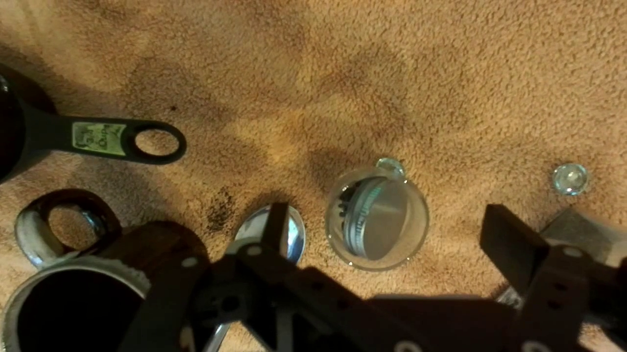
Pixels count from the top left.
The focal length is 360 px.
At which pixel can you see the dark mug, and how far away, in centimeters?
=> 152,244, 19.2 centimeters
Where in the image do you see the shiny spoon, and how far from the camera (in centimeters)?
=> 296,235, 21.6 centimeters
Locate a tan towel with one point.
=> 441,73
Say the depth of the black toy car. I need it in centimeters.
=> no black toy car in view
